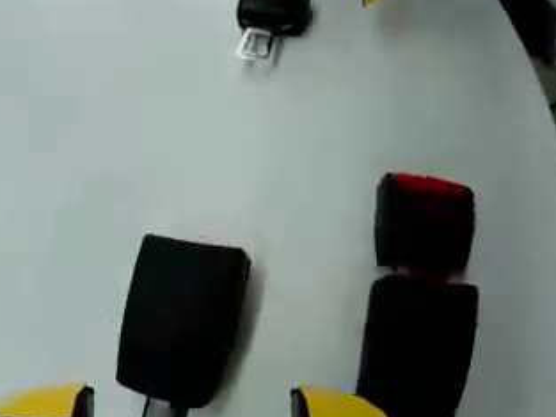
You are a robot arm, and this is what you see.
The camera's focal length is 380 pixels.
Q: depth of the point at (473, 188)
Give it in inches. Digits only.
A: 8.5
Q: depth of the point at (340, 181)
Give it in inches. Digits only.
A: 8.5
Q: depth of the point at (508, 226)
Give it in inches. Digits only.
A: 8.1
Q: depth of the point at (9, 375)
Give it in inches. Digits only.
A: 6.4
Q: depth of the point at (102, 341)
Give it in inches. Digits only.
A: 6.9
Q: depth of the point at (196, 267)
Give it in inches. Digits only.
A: 6.6
